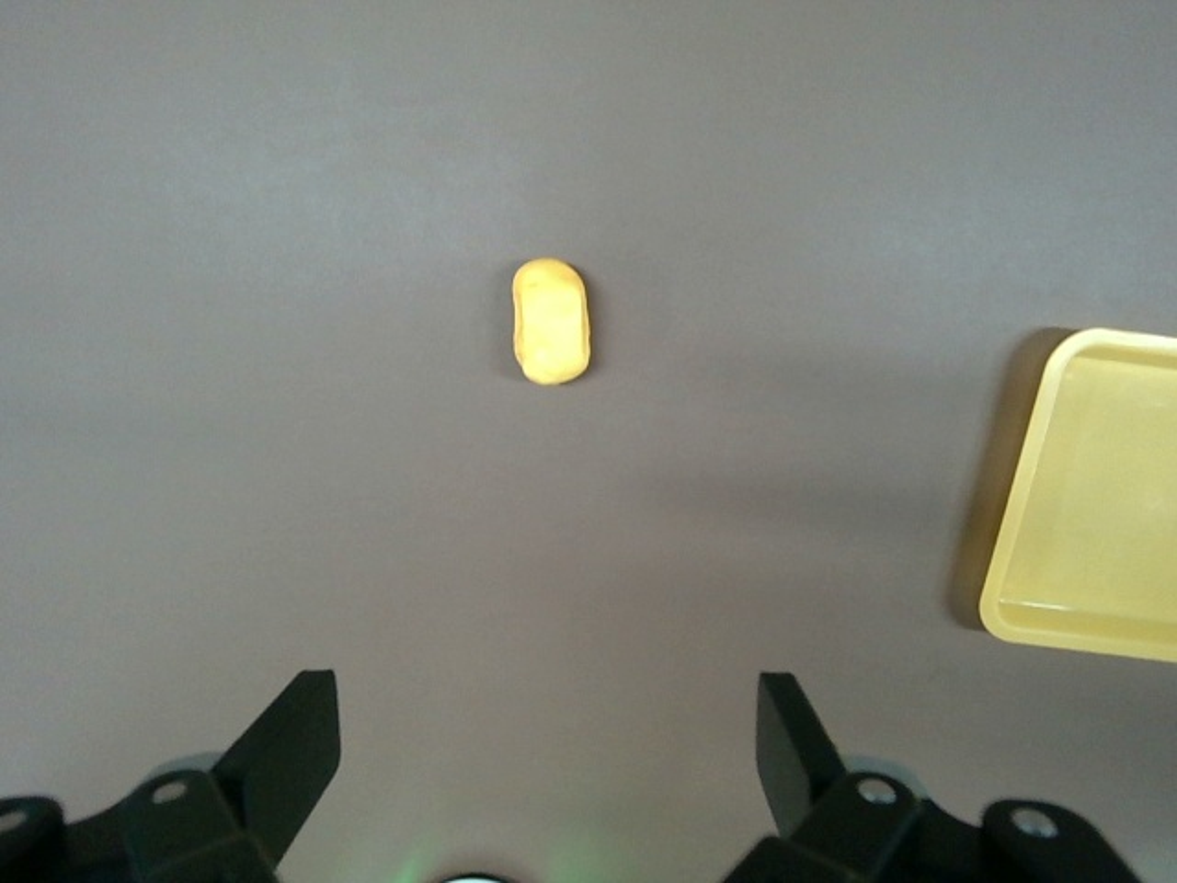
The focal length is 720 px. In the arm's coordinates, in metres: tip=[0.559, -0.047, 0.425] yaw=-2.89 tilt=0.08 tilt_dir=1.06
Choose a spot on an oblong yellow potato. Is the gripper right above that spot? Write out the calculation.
Oblong yellow potato: pixel (548, 295)
Spot straight below the gripper: (609, 452)
Error right in the picture ≈ -0.038 m
Error up in the picture ≈ 0.121 m
Picture right, in the arm's axes = (cos(yaw), sin(yaw)) = (cos(-2.89), sin(-2.89)) = (-0.969, -0.249)
Picture up, in the arm's axes = (-sin(yaw), cos(yaw)) = (0.249, -0.969)
Move = error right × picture right + error up × picture up = -0.038 × (-0.969, -0.249) + 0.121 × (0.249, -0.969) = (0.067, -0.108) m
Goal = tip + move = (0.559, -0.047) + (0.067, -0.108) = (0.626, -0.155) m
Distance to move = √(0.067² + (-0.108)²) = 0.127 m
Lined up (within 0.02 m)? 0.127 ≥ 0.02, so no
